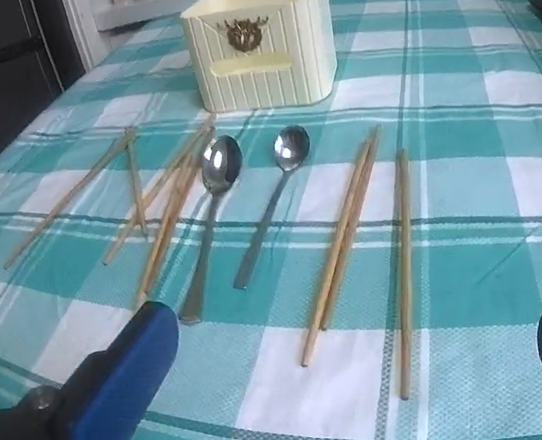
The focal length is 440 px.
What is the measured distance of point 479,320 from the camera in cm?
24.0

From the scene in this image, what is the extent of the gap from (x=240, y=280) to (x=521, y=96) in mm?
355

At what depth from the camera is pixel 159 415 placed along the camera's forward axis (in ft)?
0.798

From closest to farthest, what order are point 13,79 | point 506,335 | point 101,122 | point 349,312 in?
1. point 506,335
2. point 349,312
3. point 101,122
4. point 13,79

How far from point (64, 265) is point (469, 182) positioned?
36.3 centimetres

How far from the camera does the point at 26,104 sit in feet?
3.853

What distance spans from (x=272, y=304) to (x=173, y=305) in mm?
74

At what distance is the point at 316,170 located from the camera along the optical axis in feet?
1.287

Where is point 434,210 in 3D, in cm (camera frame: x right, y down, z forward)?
(12.5, -0.6, 32.0)

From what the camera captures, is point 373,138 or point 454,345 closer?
point 454,345

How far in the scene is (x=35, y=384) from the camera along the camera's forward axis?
0.899 feet

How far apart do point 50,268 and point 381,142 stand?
337mm

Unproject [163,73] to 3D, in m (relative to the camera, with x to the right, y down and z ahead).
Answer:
(-0.181, -0.230, 0.667)

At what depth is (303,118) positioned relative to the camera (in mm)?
466

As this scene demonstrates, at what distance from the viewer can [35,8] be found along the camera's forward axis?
0.937 meters

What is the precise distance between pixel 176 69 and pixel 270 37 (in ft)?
0.925

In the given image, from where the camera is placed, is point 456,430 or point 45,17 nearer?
point 456,430

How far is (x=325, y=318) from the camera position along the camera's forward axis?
0.895 ft

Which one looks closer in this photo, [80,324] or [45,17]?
[80,324]

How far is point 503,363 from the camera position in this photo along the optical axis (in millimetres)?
215

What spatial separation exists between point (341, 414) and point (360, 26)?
610 millimetres

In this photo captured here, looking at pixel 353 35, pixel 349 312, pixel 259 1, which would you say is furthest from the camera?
pixel 353 35

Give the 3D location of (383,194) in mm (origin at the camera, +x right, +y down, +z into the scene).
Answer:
(91, -20, 349)
